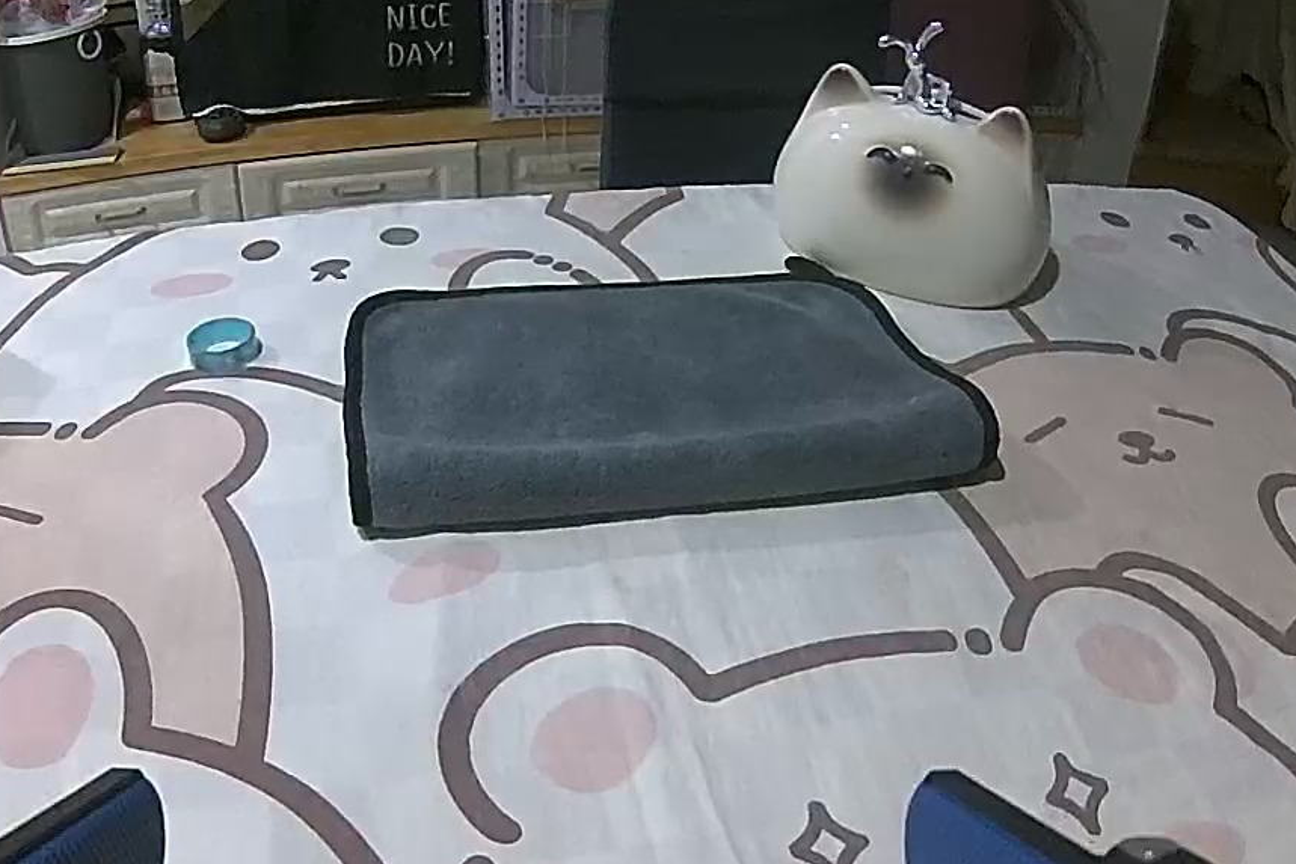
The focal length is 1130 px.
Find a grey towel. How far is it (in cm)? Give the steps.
Position in the image: (616, 401)
Endpoints: (346, 417), (956, 376)
Size in pixels = √((956 - 346)² + (417 - 376)²) = 611 px
True size ≈ 30.2 cm
Depth = focal length × true size / size in pixels = 1130 × 30.2 / 611 = 55.9 cm
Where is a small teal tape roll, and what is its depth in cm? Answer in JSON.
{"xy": [222, 347], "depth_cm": 58.6}
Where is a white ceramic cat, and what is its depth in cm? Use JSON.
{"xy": [927, 204], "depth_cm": 60.7}
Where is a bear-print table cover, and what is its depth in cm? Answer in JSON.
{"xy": [516, 810], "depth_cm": 37.8}
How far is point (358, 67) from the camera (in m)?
2.132
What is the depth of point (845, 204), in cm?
63.5
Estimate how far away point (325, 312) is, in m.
0.624
